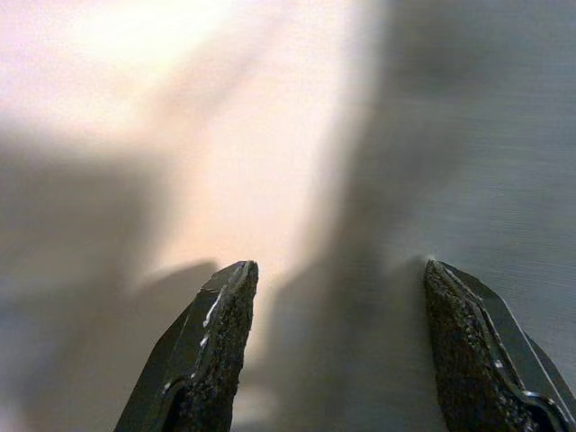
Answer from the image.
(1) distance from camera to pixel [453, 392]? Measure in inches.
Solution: 3.3 in.
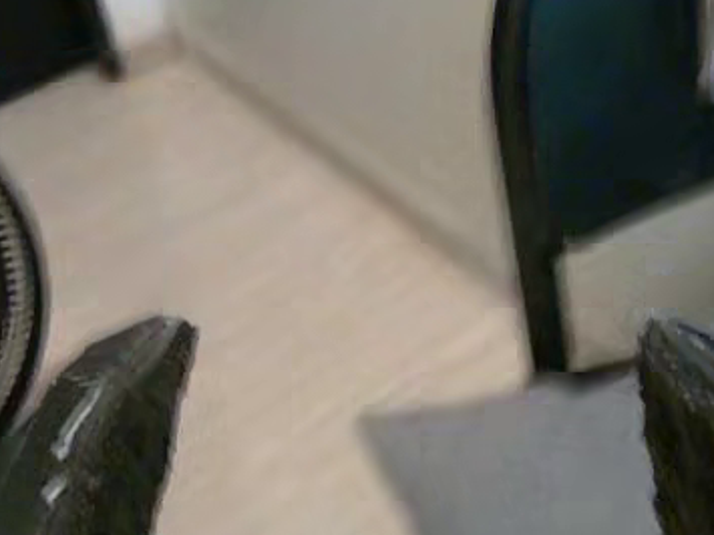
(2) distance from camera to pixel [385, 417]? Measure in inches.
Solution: 14.6 in.
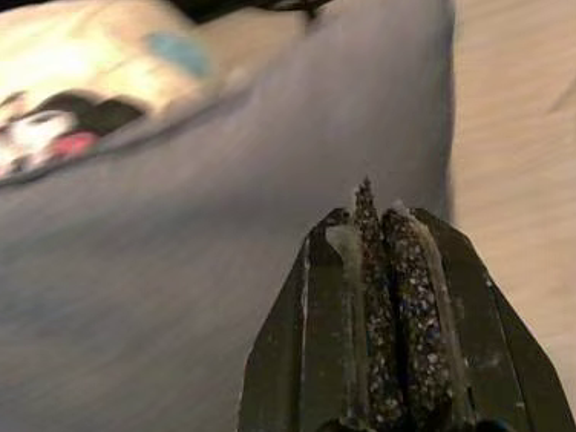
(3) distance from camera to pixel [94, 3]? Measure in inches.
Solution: 30.3 in.
